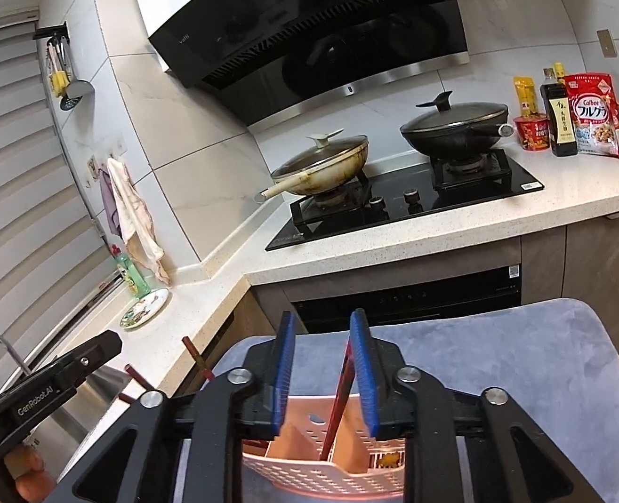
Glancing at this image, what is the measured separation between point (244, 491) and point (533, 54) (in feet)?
4.632

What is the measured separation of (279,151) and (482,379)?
1.115 m

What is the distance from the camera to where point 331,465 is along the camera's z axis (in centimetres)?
17.3

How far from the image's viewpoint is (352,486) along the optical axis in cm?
20.9

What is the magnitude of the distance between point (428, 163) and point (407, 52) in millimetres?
402

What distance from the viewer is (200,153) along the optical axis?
87.6 cm

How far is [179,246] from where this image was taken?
806mm

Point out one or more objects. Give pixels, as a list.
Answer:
- bottle labels (560, 116)

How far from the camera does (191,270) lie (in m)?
0.828

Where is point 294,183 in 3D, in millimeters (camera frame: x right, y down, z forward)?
(-39, -172, 728)

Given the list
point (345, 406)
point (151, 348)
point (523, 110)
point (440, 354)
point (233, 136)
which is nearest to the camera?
point (345, 406)

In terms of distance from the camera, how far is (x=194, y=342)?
567 millimetres

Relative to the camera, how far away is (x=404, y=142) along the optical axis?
3.282ft

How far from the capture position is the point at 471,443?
0.197 ft

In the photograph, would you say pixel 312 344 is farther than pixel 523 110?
No

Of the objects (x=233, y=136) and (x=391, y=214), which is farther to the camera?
(x=233, y=136)

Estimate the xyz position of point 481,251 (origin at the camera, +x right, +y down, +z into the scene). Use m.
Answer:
(0.357, 0.001, 0.534)

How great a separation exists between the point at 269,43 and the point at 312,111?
1.197ft
